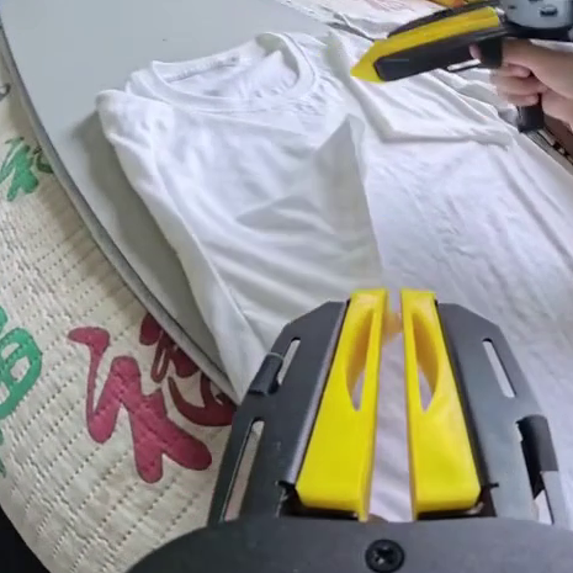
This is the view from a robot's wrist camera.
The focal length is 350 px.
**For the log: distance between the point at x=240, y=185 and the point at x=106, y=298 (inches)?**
4.9 inches

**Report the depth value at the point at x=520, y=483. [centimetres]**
5.0 centimetres

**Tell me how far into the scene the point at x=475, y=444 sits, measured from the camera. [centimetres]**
6.1 centimetres

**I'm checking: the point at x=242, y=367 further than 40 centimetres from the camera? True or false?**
false

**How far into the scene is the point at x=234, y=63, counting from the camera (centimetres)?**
35.8 centimetres

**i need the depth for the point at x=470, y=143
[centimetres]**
34.4 centimetres

